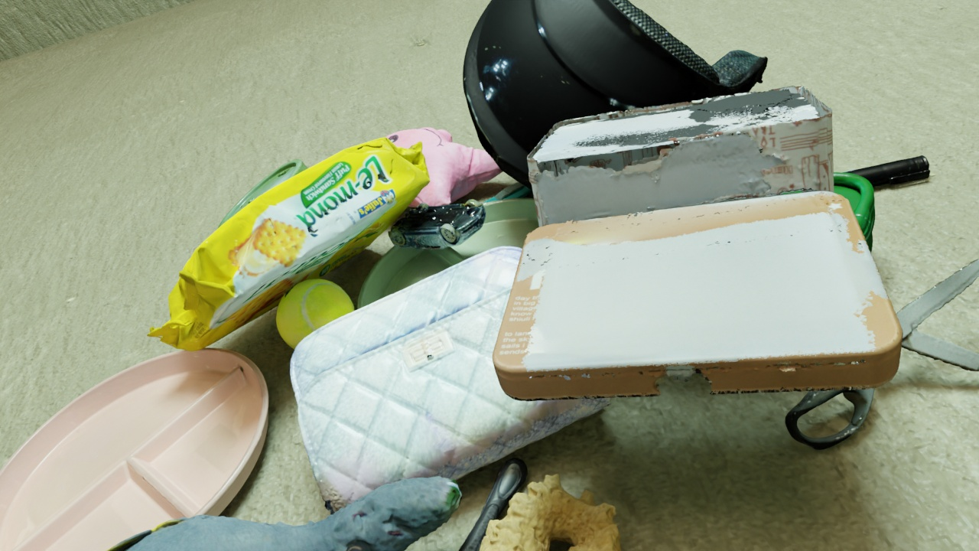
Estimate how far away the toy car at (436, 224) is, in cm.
64.2
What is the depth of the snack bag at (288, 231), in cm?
61.0
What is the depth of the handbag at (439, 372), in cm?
47.0
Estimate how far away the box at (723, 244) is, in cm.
40.4
